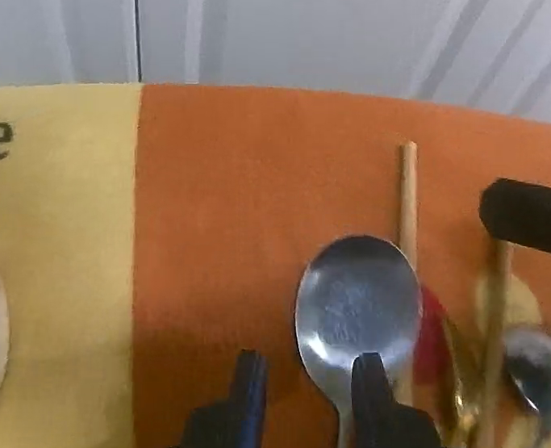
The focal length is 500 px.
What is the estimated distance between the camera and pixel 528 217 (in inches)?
5.07

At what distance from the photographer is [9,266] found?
146 millimetres

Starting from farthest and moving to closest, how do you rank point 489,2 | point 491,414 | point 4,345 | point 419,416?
point 489,2 → point 491,414 → point 4,345 → point 419,416

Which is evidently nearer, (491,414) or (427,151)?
(491,414)

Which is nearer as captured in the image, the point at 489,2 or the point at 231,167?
the point at 231,167

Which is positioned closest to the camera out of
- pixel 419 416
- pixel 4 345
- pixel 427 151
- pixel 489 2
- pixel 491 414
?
pixel 419 416

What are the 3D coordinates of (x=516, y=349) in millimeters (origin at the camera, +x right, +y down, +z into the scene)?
(85, 44, 157)

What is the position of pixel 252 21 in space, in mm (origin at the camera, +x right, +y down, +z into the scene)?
(-28, -229, 530)

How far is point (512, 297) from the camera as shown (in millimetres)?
169

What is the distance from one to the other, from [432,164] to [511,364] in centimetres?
8.5

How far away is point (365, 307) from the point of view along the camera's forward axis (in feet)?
0.490

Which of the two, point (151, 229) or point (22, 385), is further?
point (151, 229)

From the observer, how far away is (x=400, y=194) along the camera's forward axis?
183 mm

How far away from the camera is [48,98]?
18.0 centimetres

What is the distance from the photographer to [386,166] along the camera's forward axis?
0.189 metres

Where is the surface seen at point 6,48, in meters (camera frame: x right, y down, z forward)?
(-0.332, -0.219, 0.522)

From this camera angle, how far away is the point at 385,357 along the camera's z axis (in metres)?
0.144

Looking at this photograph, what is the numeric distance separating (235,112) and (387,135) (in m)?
0.061

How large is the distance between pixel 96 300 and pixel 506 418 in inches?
5.49

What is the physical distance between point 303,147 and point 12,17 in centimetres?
48.1

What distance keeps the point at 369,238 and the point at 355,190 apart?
0.027 meters

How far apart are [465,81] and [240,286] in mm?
575

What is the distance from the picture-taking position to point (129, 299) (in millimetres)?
148
